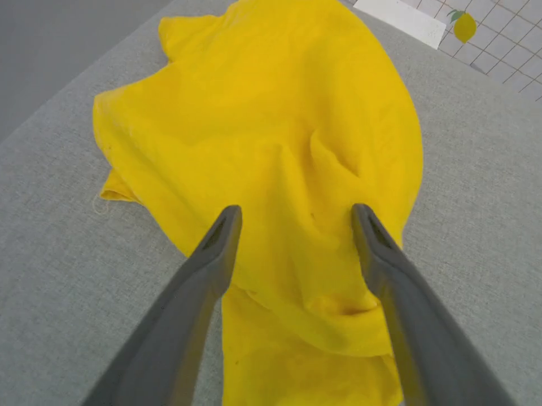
What's the camera depth reading for the spot at [92, 344]? Tell me briefly.
Estimated at 14.0 cm.
How far is the spot at [18, 374] from where the picture was taken? Tell me briefly.
Roughly 13.5 cm from the viewpoint.
How much distance separates the camera from the spot at [45, 142]? Tell me briefly.
Maybe 18.4 cm.
What's the as-the-crow-flies distance from the spot at [406, 320] to the spot at [92, 344]? Tell me briefly.
~14.9 cm
Depth estimate for the spot at [57, 303], please. Tell me briefly.
Depth: 14.6 cm.
